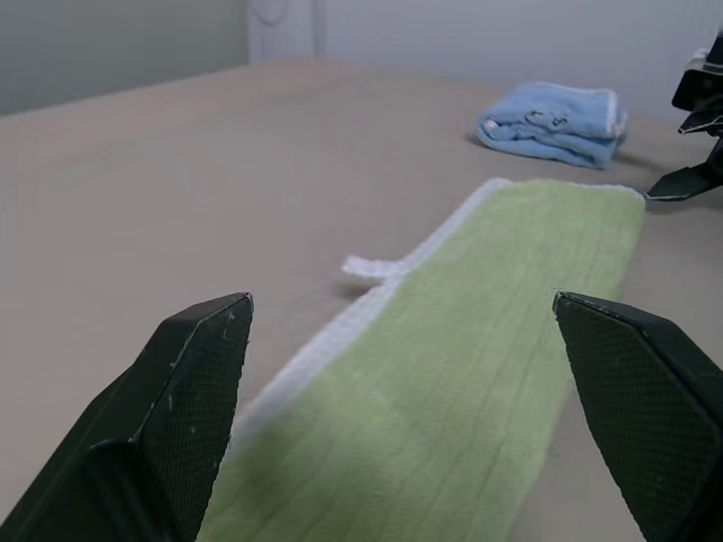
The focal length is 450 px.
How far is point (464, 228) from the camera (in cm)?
34.1
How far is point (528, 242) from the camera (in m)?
0.331
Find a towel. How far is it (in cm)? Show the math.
Position in the image: (576, 127)
Opposite edges: (483, 115), (625, 131)
Size in the image = sqrt((625 - 483)^2 + (131 - 115)^2) = 143 px
Actual size ≈ 15.1 cm
Depth = focal length * actual size / size in the image = 450 * 15.1 / 143 = 47.5 cm
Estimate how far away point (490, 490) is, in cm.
17.1
